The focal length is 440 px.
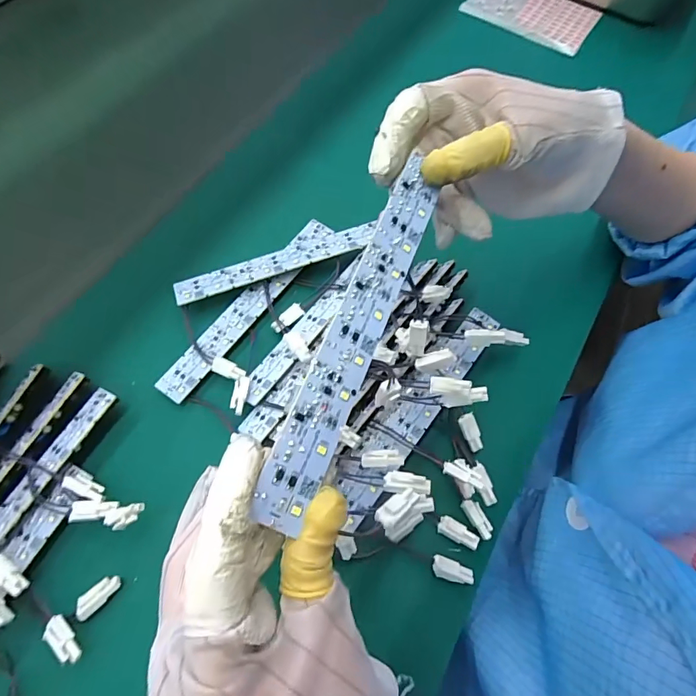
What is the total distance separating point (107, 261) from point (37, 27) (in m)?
0.358

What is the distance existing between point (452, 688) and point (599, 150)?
35.3 centimetres

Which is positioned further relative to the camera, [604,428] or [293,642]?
[604,428]

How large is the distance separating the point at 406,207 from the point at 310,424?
0.119m

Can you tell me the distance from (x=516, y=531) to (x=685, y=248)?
0.826 ft

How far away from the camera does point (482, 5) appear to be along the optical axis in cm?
56.7

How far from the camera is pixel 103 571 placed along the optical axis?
27.2cm

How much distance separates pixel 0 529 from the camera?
0.881 feet

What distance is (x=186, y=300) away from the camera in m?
0.340

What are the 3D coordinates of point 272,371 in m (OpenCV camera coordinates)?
(-0.056, 0.017, 0.322)

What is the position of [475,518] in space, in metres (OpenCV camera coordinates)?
(0.085, 0.113, 0.291)

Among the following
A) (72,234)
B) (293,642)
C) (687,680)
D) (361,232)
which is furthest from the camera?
(72,234)

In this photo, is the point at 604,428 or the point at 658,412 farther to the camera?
the point at 604,428

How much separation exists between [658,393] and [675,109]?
0.607 meters

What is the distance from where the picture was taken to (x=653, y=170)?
29.1 cm

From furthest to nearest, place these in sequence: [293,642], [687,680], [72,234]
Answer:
[72,234] > [687,680] > [293,642]

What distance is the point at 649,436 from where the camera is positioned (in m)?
0.249

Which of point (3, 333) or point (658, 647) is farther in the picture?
point (3, 333)

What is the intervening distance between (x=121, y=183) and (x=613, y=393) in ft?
1.572

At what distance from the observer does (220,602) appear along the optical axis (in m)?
0.134

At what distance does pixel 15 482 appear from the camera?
28.5cm

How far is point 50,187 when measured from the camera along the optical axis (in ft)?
1.471

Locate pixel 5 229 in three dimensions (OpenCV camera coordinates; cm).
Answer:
(-35.7, -12.4, 45.6)
